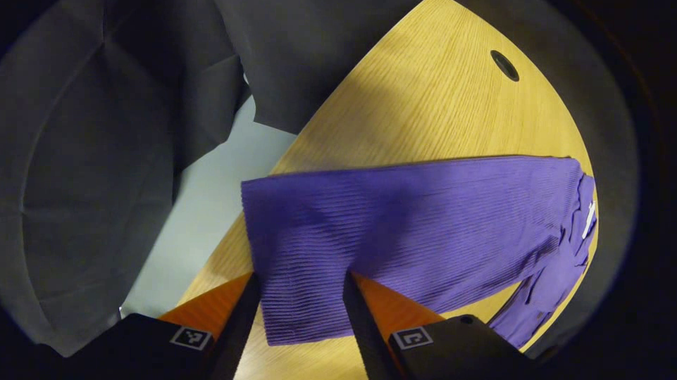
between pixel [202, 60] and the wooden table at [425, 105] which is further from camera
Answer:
Pixel [202, 60] is the farther one.
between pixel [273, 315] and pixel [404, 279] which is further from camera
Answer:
Pixel [404, 279] is the farther one.
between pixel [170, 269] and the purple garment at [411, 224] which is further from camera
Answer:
Pixel [170, 269] is the farther one.
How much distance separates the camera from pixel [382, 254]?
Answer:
14 centimeters, roughly.
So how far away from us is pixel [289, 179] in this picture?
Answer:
13 centimeters.
